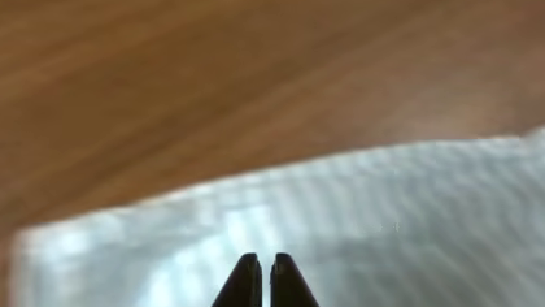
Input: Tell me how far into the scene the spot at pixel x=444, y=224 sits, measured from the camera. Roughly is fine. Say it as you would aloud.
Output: One hundred eighty millimetres.
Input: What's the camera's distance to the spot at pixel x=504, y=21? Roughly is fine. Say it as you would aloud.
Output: Two hundred forty-two millimetres.
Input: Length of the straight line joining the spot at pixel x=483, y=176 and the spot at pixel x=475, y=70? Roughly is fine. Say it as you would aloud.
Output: Sixty-three millimetres.
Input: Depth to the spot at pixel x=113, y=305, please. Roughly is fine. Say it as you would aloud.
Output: One hundred forty-six millimetres.
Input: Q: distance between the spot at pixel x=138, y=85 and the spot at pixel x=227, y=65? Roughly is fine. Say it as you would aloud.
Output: Forty-one millimetres.
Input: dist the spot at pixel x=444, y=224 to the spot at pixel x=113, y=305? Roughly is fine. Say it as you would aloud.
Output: One hundred thirty-three millimetres.
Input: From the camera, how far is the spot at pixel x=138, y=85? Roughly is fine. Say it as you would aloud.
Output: One hundred eighty-three millimetres.
